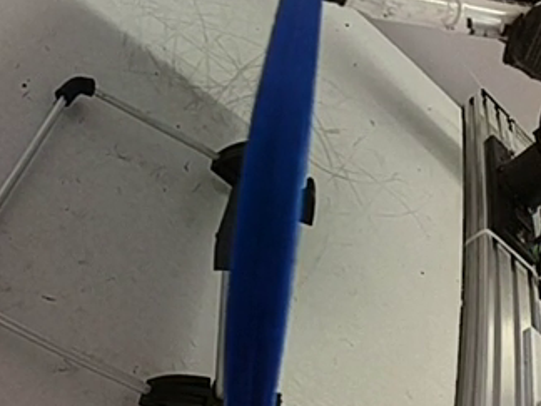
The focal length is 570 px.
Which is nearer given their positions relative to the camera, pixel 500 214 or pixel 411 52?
pixel 500 214

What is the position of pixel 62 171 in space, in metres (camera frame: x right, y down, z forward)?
(-0.108, -0.015, 0.283)

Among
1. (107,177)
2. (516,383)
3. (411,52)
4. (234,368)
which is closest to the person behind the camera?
(234,368)

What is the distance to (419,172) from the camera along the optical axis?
540mm

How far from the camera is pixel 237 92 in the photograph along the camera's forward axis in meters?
0.425

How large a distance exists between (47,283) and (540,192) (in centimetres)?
52.7

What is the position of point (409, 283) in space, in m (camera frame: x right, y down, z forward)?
(0.106, 0.062, 0.424)

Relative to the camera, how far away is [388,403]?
337 millimetres

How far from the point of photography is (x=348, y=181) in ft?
1.480

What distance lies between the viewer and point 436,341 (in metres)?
0.404

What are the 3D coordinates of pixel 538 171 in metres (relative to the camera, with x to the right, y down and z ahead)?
(0.293, -0.029, 0.575)

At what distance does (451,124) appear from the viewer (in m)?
0.679

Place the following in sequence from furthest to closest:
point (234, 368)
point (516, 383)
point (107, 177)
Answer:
point (516, 383) → point (107, 177) → point (234, 368)

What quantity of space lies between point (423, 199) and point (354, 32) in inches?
9.66

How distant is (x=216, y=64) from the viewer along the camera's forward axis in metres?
0.429

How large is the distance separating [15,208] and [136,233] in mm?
66

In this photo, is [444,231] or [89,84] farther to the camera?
[444,231]

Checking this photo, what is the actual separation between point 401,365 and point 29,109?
0.923ft

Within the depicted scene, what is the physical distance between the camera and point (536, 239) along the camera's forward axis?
588mm

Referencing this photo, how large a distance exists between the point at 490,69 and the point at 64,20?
0.587 m

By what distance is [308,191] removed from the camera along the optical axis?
408 millimetres

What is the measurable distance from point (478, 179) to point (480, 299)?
186 mm

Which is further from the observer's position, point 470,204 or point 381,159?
point 470,204
